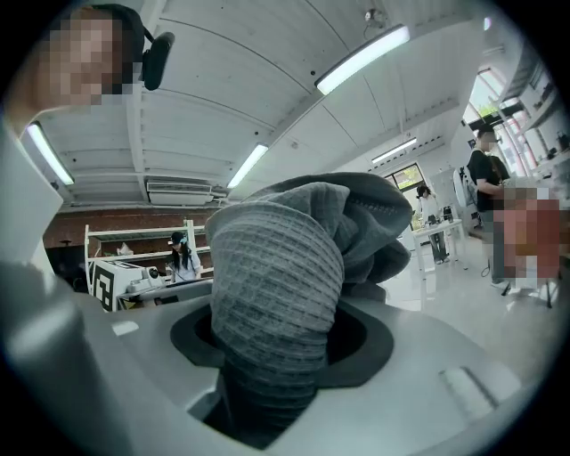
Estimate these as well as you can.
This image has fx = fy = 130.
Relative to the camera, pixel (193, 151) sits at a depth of 181 cm.
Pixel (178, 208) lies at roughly 275 cm from the camera.
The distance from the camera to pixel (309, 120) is 181 cm.
